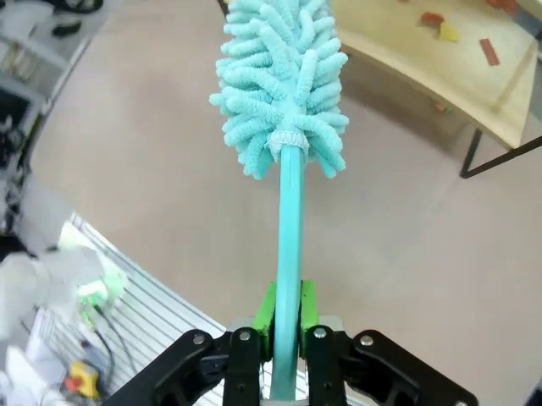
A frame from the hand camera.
**Question:** In the actual world, the point at (270,254) is how far from the point at (450,375) (centimeters)?
**Answer:** 35.7

**Question:** From where this photo was taken, how far away is the point at (270,254) (centimeters)?
**Answer:** 46.3

**Question:** How far is the point at (127,131) from me, looking through this camera (centimeters)?
**Answer:** 54.6

**Question:** What's the camera depth reading for the point at (201,114) (centimeters)?
**Answer:** 50.5

**Question:** Is the point at (450,375) less than 80 centimeters out from the lens? Answer yes or no.
**Answer:** yes

**Question:** what is distance of the point at (19,312) to the camera
I need it in centimeters.
**Answer:** 40.3

**Question:** Estimate how far from the lens the point at (397,123) is. I need it in centimeters.
**Answer:** 42.0

